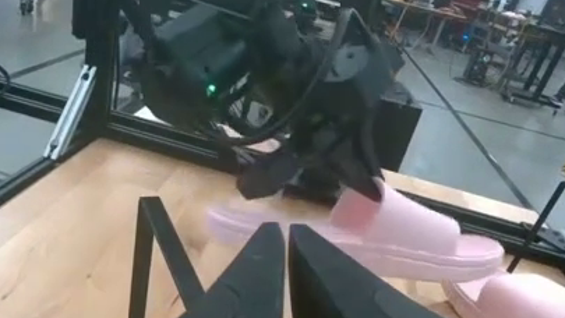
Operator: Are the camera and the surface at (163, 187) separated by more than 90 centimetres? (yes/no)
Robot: No
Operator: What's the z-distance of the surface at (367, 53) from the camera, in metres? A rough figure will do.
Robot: I'd say 0.33 metres.
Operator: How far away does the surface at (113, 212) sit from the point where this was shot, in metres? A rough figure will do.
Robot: Roughly 0.51 metres from the viewpoint.
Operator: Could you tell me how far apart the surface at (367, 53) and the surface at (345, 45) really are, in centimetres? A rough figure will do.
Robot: Roughly 2 centimetres in a straight line.
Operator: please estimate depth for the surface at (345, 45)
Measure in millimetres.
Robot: Estimated at 343 millimetres.
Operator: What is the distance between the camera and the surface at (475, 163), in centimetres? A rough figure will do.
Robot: Roughly 328 centimetres from the viewpoint.
